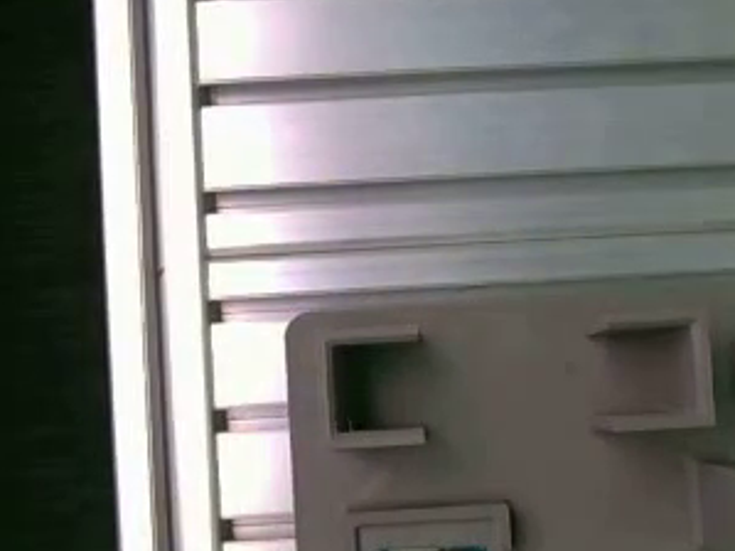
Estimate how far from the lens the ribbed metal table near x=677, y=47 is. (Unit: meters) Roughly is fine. 0.37 m from the camera.
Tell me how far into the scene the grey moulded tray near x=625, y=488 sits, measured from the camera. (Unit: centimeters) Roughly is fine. About 34 cm from the camera.
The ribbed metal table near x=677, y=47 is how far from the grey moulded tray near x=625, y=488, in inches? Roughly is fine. Around 7 in.
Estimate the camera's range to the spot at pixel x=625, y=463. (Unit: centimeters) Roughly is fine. Close to 34 cm.
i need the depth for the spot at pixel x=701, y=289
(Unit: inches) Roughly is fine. About 14 in.
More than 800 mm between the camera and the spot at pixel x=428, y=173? No
